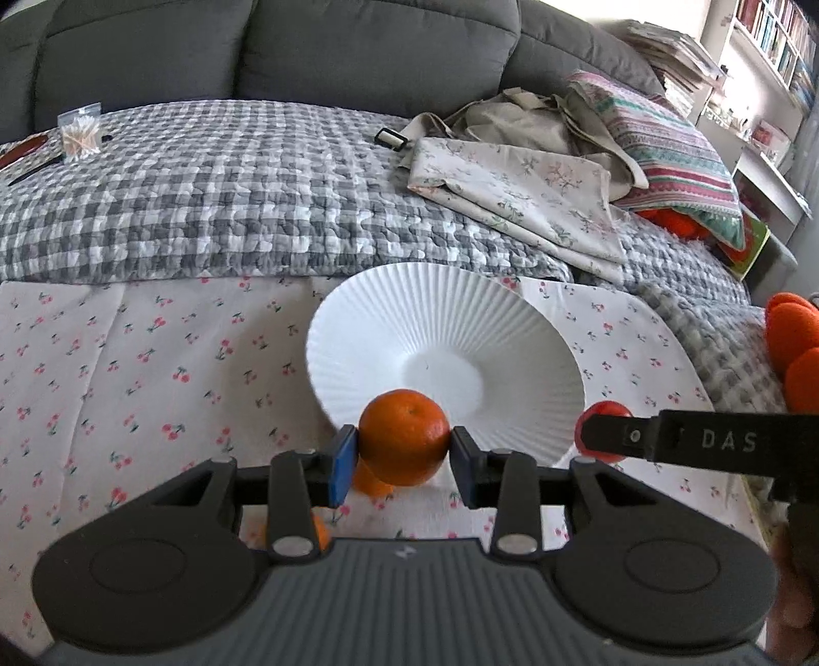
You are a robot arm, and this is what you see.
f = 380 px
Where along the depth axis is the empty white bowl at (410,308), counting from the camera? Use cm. 32.6 cm
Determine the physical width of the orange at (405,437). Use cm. 3.7 cm
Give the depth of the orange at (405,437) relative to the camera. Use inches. 5.4 in
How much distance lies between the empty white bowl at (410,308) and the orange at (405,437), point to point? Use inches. 7.9 in
